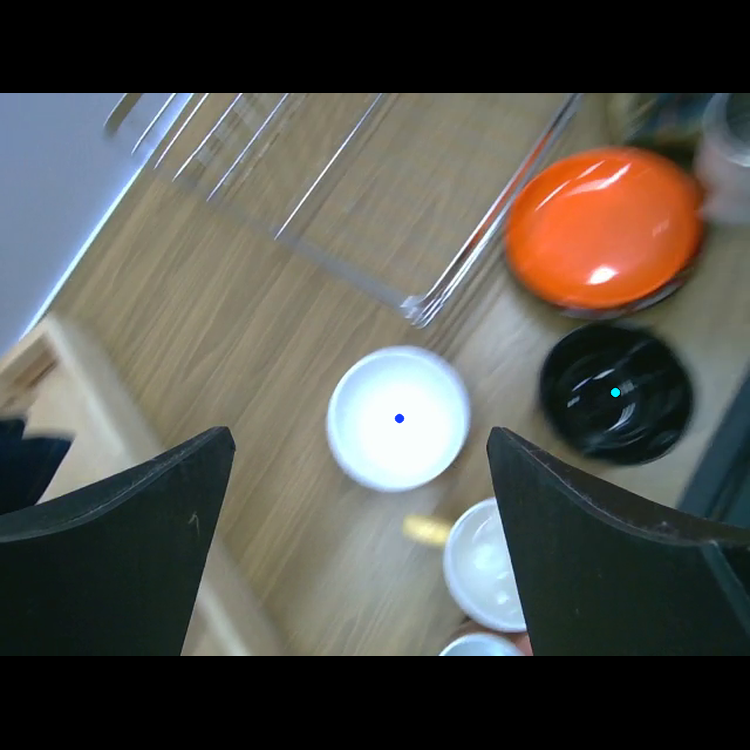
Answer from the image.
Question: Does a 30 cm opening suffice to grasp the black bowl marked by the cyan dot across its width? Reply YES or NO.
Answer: YES

